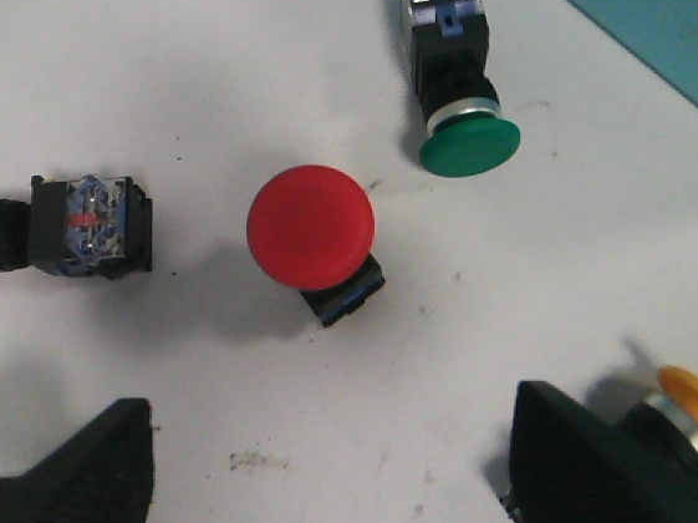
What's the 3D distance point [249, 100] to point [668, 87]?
Around 18.1cm.
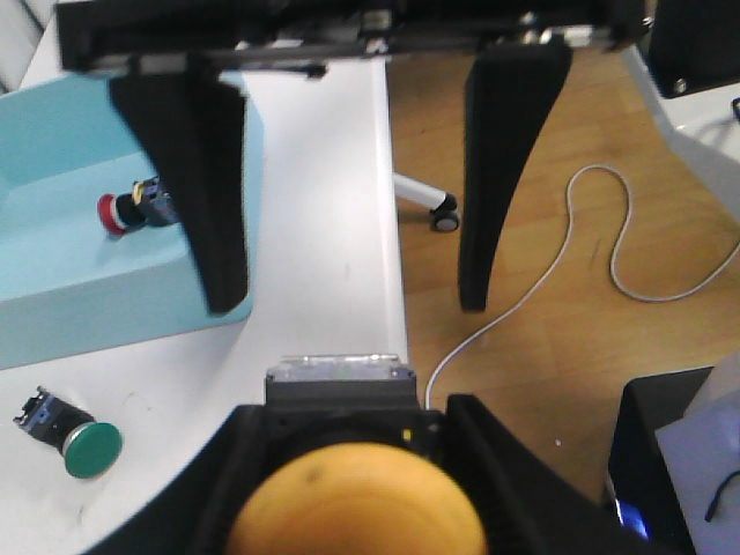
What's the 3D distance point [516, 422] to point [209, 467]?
Around 105.2cm.
